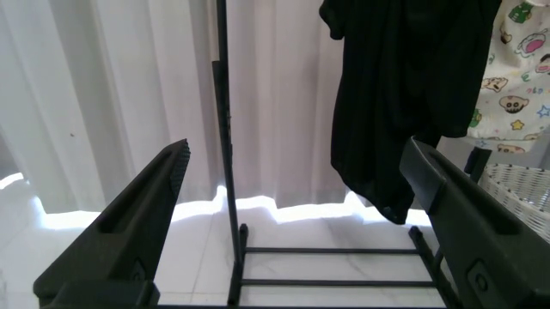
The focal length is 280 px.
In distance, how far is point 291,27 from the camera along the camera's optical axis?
93.5 cm

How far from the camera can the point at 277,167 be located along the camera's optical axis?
4.106 ft

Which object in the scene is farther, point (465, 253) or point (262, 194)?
point (262, 194)

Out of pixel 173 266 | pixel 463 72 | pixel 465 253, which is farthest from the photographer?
pixel 173 266

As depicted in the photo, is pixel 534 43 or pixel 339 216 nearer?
pixel 534 43

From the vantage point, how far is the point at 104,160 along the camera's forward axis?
1.171 metres

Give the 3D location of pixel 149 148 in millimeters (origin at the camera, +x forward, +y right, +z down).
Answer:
(1155, -518, -30)

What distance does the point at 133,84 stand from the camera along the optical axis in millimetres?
1036

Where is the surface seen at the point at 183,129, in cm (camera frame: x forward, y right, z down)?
(113.3, -37.0, -10.7)

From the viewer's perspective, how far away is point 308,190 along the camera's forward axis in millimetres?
1292

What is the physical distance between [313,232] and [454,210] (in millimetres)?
1039

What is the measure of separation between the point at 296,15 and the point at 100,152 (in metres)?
0.944

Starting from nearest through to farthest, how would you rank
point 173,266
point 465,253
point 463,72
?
point 465,253, point 463,72, point 173,266

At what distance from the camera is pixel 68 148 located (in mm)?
1123

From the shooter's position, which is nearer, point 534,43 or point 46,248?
point 534,43

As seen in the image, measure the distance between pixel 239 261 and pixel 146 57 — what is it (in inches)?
30.83

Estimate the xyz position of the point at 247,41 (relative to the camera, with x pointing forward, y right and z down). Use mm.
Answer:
(997, -98, -409)

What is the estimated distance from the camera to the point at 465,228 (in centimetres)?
13.1

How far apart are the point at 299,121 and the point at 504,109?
64.8 centimetres

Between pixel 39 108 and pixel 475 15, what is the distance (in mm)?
1358

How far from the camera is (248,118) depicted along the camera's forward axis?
3.790 ft

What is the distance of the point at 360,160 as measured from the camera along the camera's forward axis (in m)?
0.773

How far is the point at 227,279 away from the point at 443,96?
843 mm
